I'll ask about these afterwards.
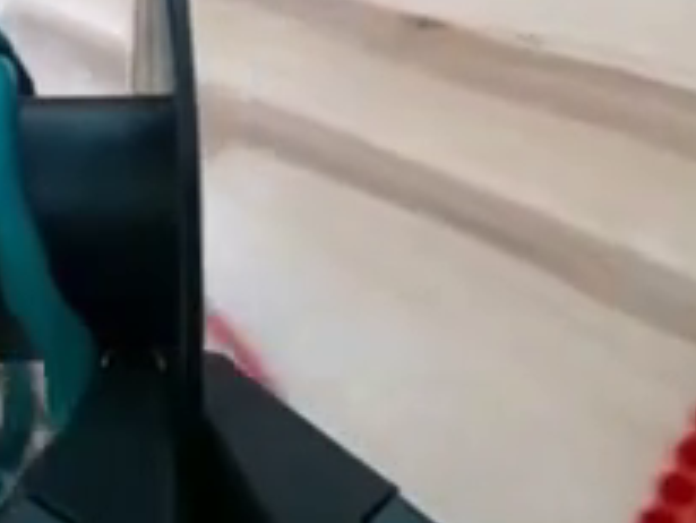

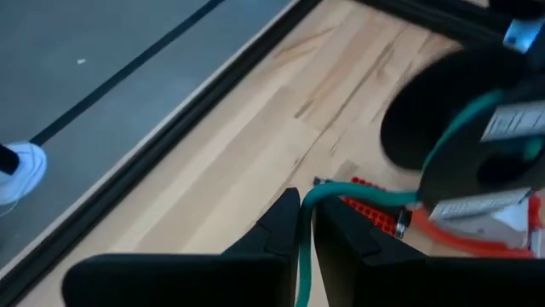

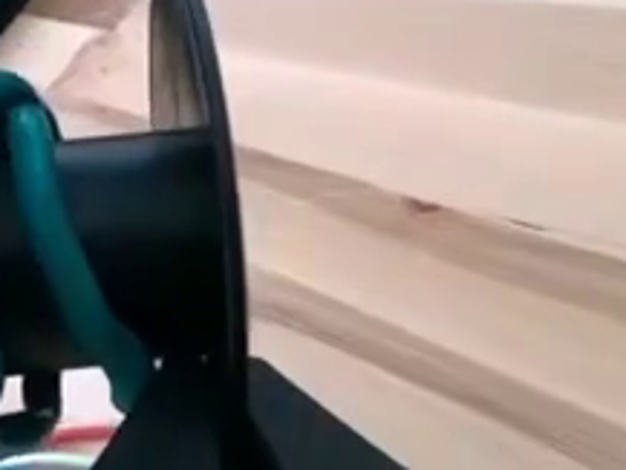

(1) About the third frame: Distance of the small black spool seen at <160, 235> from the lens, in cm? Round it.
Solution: Roughly 11 centimeters
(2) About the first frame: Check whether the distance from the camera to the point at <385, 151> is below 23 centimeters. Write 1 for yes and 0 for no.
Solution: 0
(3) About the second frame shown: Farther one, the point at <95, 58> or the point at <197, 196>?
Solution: The point at <95, 58>
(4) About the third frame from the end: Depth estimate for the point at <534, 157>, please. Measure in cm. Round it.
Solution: Roughly 31 centimeters
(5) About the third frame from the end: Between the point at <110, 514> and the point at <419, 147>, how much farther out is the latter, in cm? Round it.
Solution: Roughly 26 centimeters
